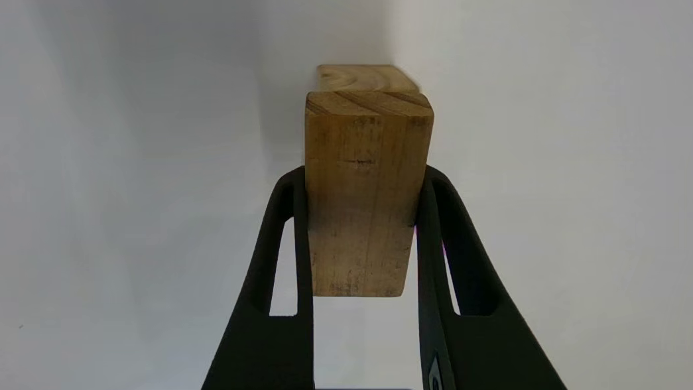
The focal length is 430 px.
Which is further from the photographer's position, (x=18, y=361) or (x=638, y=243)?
(x=638, y=243)

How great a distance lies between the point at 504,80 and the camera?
8.74 inches

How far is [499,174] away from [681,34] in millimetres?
111

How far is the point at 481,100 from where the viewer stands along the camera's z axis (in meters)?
0.224

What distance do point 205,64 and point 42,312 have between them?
6.68 inches

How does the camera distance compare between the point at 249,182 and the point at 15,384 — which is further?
the point at 15,384

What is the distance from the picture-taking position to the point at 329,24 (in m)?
0.191

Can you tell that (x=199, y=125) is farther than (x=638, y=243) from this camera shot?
No

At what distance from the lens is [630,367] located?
363mm

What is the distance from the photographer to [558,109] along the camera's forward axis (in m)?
0.236

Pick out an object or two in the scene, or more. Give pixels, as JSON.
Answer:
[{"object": "rectangular block", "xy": [365, 191]}, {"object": "arch", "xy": [363, 79]}]

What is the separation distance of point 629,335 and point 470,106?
0.247 metres

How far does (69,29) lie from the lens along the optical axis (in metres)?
0.168

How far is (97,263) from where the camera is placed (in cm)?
22.1

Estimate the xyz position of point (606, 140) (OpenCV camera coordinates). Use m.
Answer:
(0.147, -0.031, 0.252)

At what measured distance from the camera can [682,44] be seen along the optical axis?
0.233 meters

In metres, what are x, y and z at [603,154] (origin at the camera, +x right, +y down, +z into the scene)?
(0.148, -0.023, 0.257)

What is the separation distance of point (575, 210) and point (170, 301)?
251mm
